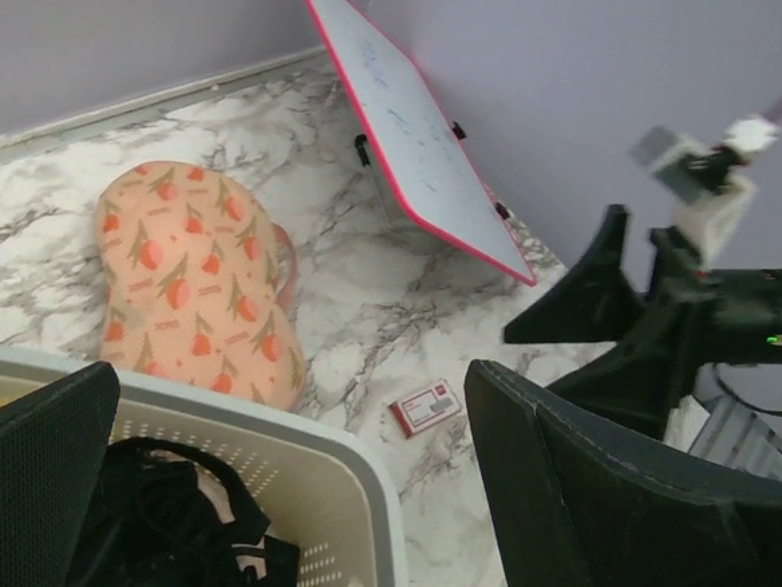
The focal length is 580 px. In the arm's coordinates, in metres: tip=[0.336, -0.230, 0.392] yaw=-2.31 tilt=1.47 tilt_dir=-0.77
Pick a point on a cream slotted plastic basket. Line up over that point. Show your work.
Cream slotted plastic basket: at (255, 425)
Where the gripper would land: (169, 557)
Offset right in the picture ≈ 0.033 m
Offset up in the picture ≈ 0.061 m
Picture right, in the arm's axes = (cos(yaw), sin(yaw)) = (cos(-2.31), sin(-2.31)) = (-0.674, -0.739)
Picture up, in the arm's axes = (-sin(yaw), cos(yaw)) = (0.739, -0.674)
Move = offset right × picture right + offset up × picture up = 0.033 × (-0.674, -0.739) + 0.061 × (0.739, -0.674) = (0.023, -0.066) m
Goal = tip + move = (0.336, -0.230) + (0.023, -0.066) = (0.359, -0.296) m
Length of the move = √(0.023² + (-0.066)²) = 0.070 m
Lined up already (within 0.02 m)? 0.070 ≥ 0.02, so no
